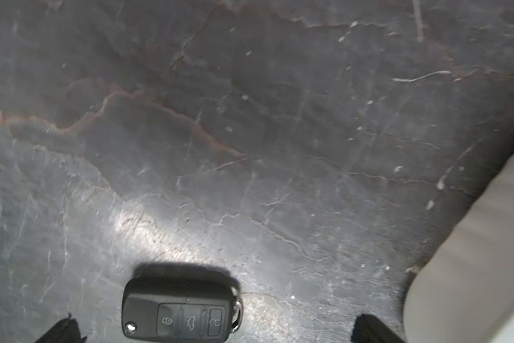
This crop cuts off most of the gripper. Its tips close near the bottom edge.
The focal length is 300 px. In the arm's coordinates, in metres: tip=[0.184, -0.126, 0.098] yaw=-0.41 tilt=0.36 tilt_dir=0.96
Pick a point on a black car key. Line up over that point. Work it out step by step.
Black car key: at (182, 311)
Going straight down, the gripper lands at: (205, 238)
Gap right in the picture ≈ -0.014 m
Gap up in the picture ≈ -0.035 m
Picture right, in the arm's axes = (cos(yaw), sin(yaw)) = (cos(-0.41), sin(-0.41)) = (0.917, -0.399)
Picture up, in the arm's axes = (-sin(yaw), cos(yaw)) = (0.399, 0.917)
Move = gap right × picture right + gap up × picture up = -0.014 × (0.917, -0.399) + (-0.035) × (0.399, 0.917) = (-0.027, -0.027) m
Target = tip + move = (0.184, -0.126) + (-0.027, -0.027) = (0.157, -0.153) m
Length of the move = √((-0.027)² + (-0.027)²) = 0.038 m
Lined up to begin with (within 0.02 m)? 0.038 ≥ 0.02, so no
